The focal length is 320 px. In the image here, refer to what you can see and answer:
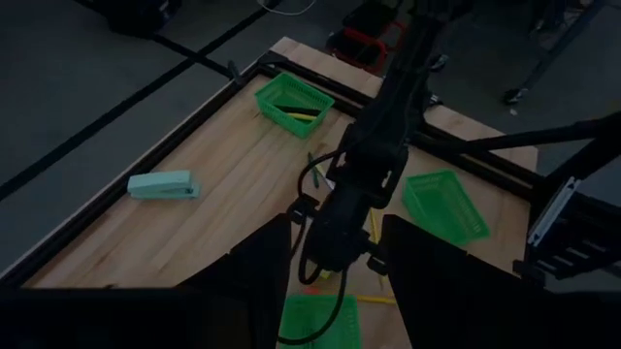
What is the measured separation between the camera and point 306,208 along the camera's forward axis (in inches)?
19.80

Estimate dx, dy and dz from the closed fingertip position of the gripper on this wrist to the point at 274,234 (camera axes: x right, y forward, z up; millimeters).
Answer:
(-21, -24, 4)

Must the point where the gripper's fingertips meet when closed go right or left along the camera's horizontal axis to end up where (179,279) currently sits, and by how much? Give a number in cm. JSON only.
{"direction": "left", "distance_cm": 22.7}

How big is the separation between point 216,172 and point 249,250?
0.590 m

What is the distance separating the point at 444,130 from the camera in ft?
2.516

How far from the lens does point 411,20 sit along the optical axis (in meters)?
0.369

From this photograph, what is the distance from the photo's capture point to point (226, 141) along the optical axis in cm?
68.6

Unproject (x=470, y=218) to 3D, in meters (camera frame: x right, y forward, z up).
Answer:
(0.306, 0.607, -0.080)

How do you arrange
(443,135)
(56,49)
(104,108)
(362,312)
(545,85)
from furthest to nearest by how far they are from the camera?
(545,85) → (56,49) → (104,108) → (443,135) → (362,312)

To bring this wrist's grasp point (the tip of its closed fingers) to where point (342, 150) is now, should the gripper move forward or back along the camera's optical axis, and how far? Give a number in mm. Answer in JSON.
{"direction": "forward", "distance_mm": 265}

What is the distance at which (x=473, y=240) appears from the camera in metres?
0.570

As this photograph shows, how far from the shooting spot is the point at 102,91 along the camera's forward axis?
72.54 inches

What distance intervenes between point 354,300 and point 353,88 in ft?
1.809

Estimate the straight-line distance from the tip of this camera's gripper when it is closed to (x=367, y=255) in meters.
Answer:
0.489

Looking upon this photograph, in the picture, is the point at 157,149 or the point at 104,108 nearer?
the point at 157,149

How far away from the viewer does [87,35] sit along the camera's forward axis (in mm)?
2104

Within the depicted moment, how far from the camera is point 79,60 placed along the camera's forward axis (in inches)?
77.10

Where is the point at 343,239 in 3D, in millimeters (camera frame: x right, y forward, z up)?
(36, 359, -71)

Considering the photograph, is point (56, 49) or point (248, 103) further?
point (56, 49)

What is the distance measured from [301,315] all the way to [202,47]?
86.06 inches

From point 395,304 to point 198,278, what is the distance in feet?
1.761

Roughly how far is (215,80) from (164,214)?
164.7 cm

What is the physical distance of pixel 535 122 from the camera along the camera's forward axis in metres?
2.098

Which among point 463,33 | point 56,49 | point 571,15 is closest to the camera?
point 56,49

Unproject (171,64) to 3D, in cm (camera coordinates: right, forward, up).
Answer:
(-93.0, 205.5, 74.4)

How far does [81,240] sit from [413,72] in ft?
1.905

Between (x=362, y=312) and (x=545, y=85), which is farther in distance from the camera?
(x=545, y=85)
